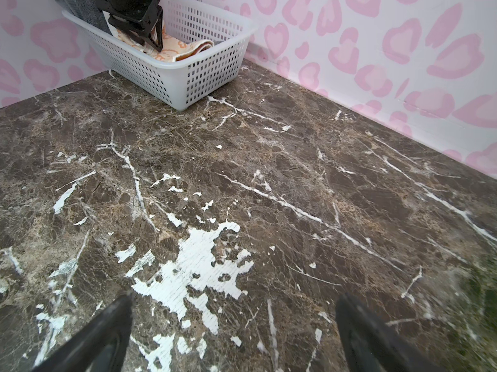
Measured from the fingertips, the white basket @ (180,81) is 0.35 metres away.
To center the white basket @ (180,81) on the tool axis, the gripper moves 0.09 metres left and 0.08 metres up.
